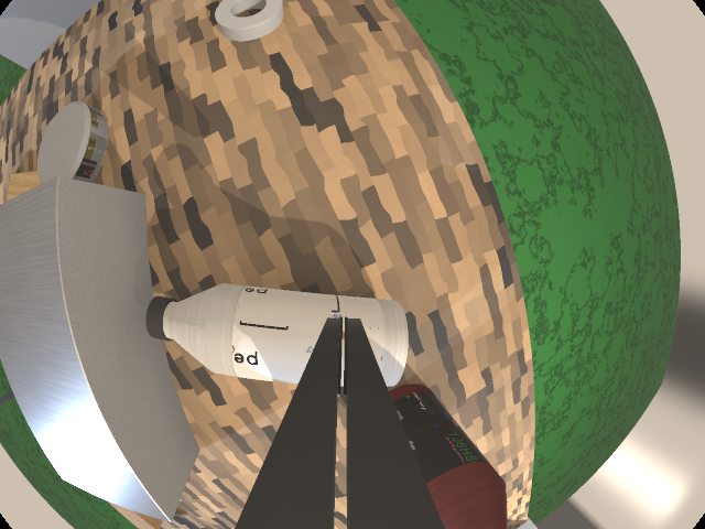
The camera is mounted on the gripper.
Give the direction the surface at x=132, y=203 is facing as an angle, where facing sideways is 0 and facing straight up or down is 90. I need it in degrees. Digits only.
0
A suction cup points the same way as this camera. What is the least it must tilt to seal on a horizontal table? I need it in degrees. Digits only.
11
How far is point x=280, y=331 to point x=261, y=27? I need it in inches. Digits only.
9
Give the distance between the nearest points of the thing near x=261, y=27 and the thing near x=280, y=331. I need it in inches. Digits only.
8
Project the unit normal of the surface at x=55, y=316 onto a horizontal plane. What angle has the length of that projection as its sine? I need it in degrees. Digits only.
0
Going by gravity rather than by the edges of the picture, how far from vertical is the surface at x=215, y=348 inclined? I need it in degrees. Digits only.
89
